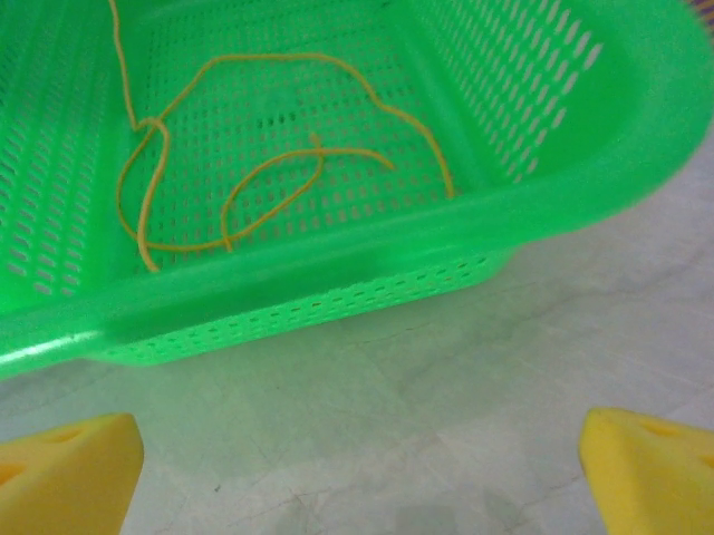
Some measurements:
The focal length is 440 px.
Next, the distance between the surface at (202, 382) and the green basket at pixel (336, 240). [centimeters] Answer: 12.1 centimeters
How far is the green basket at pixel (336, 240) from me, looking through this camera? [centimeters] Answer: 9.5 centimeters
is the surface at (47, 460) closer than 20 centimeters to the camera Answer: yes
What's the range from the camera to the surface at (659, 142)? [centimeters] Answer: 10.3 centimeters
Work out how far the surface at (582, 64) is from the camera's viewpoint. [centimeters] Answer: 14.5 centimeters
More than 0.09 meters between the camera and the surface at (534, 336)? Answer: yes
